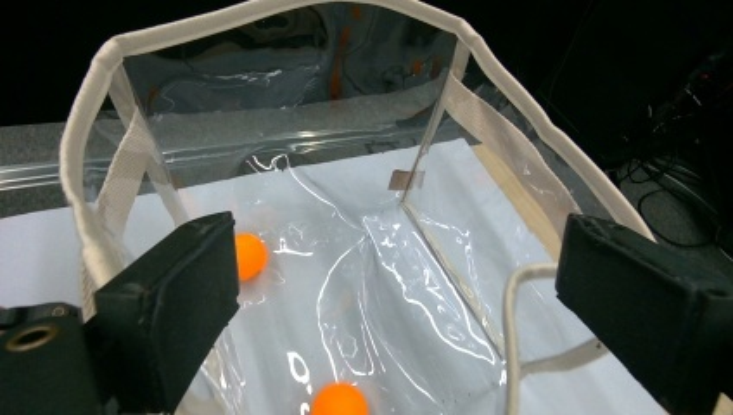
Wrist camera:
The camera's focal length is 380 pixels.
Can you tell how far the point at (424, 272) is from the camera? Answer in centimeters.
37.0cm
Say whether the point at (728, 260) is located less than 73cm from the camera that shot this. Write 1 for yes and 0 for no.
0
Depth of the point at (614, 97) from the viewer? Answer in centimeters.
130.0cm
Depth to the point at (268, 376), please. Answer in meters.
0.292m
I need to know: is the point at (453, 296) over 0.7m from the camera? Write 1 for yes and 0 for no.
0
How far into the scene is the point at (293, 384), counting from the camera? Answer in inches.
11.5in
